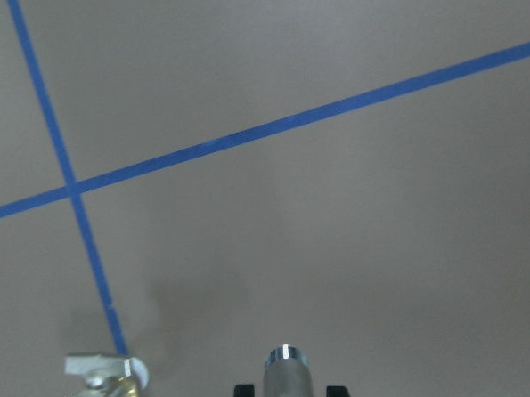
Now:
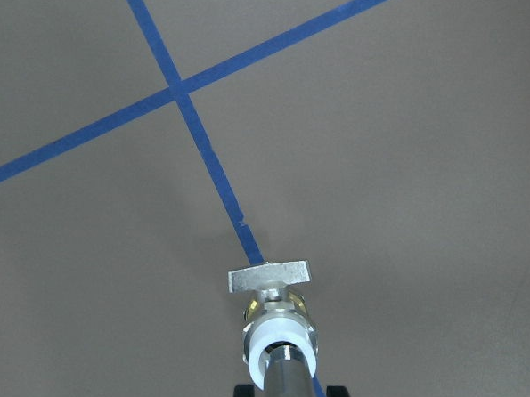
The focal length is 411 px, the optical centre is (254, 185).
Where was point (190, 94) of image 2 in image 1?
[81, 194]
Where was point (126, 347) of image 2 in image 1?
[11, 388]
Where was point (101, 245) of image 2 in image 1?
[1, 303]
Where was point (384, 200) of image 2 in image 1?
[228, 309]
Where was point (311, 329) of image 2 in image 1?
out of view
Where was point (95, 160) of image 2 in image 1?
[4, 235]
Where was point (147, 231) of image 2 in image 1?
[36, 299]
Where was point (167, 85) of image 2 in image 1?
[64, 184]
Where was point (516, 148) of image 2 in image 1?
[348, 284]
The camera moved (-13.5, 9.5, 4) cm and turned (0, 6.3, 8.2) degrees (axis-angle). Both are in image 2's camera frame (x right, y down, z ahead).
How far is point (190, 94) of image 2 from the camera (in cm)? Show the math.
Match in image 1: (81, 194)
Lens distortion: small
Without the rotation = (81, 194) rotated by (0, -6.3, -8.2) degrees = (28, 224)
Disparity in x = 28 − 190 = -162 px
Pixels from centre = 28 − 254 = -226 px
Depth = (focal length × move right − pixels from centre × move ahead) ÷ disparity = (411 × (-13.5) − (-226) × 4) ÷ (-162) = (-5548.5 − (-904)) ÷ (-162) = -4644.5 ÷ (-162) = 28.7 cm
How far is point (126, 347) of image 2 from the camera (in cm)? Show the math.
Match in image 1: (11, 388)
Lens distortion: small
Without the rotation = (11, 388) rotated by (0, -6.3, -8.2) degrees = (-19, 441)
Disparity in x = -19 − 126 = -145 px
Pixels from centre = -19 − 254 = -273 px
Depth = (focal length × move right − pixels from centre × move ahead) ÷ disparity = (411 × (-13.5) − (-273) × 4) ÷ (-145) = (-5548.5 − (-1092)) ÷ (-145) = -4456.5 ÷ (-145) = 30.7 cm
